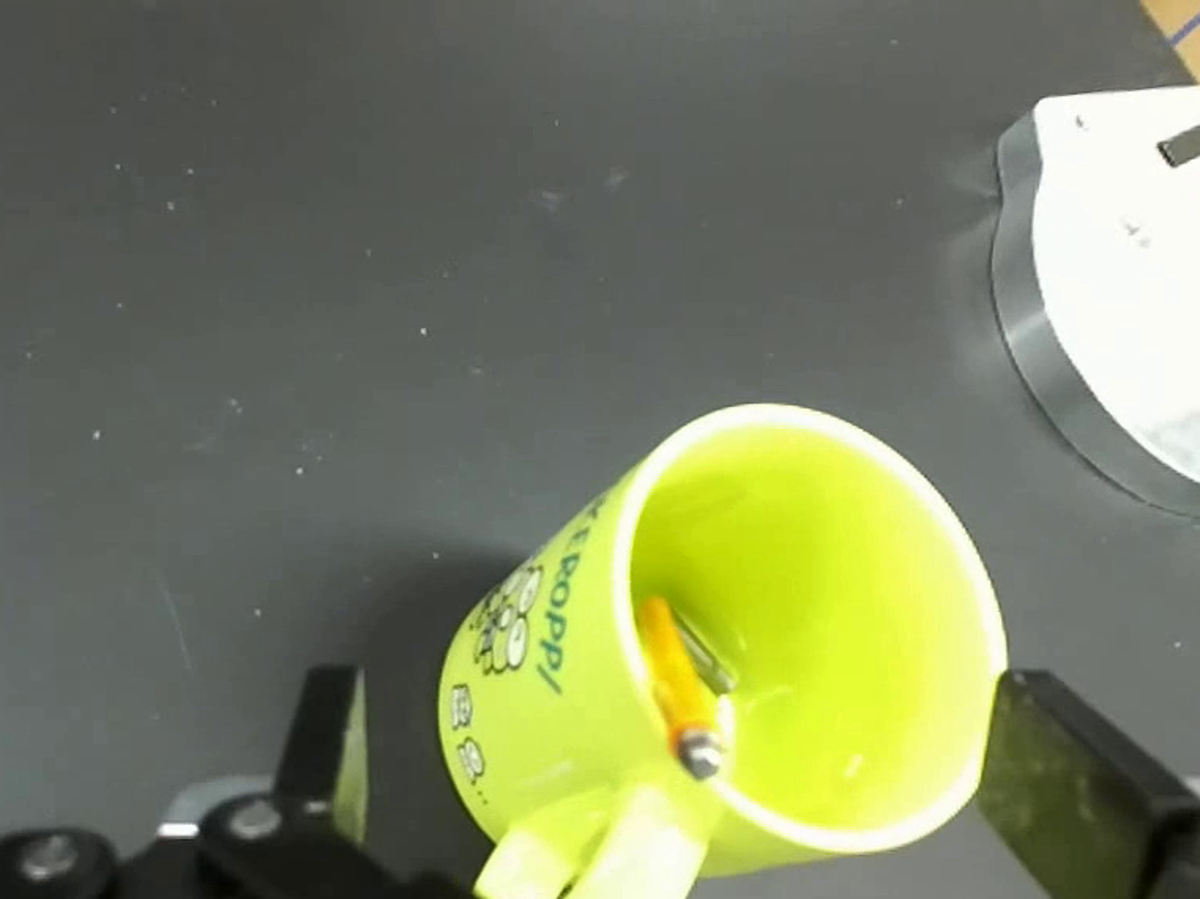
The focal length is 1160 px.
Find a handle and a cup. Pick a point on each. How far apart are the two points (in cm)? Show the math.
Handle: pixel (595, 896), depth ≈ 19.5 cm
Cup: pixel (770, 522), depth ≈ 25.1 cm
Gap in the image plane ≈ 7.9 cm
Depth gap = 25.1 − 19.5 = 5.6 cm
Straight-line distance = √(gap in the image plane² + depth gap²) = √(7.9² + 5.6²) = 9.7 cm
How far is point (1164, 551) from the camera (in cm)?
39.5
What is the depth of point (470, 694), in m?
0.26
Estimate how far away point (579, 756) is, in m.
0.22
